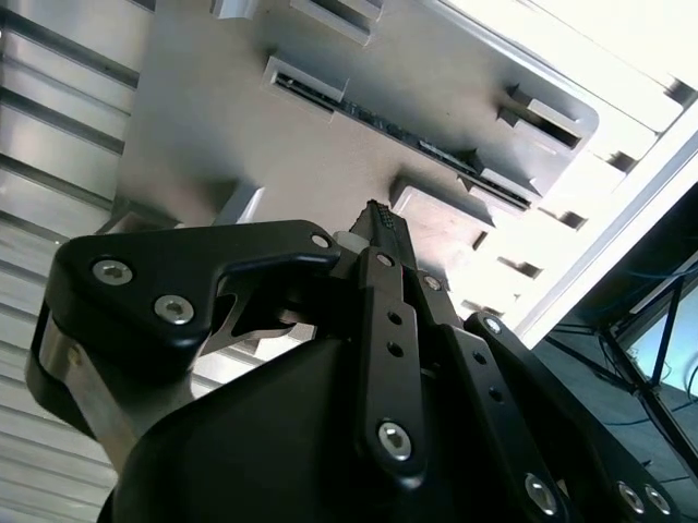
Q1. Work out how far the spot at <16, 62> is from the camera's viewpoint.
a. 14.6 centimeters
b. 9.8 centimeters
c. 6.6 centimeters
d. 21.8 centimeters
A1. d. 21.8 centimeters

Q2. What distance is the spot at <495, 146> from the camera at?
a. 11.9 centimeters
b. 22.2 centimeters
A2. b. 22.2 centimeters

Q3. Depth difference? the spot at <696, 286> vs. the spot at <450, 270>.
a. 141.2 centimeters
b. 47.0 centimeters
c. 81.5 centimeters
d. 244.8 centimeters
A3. c. 81.5 centimeters

